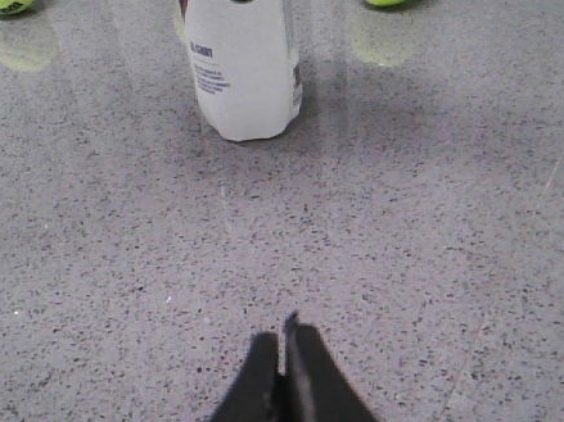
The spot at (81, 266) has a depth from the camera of 13.9 inches.
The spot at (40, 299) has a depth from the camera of 13.2 inches.
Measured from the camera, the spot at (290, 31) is 16.1 inches away.
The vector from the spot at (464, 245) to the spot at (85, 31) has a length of 17.1 inches.
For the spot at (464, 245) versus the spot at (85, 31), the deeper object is the spot at (85, 31).
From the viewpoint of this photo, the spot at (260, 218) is 14.7 inches away.
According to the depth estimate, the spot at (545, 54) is 19.8 inches from the camera.
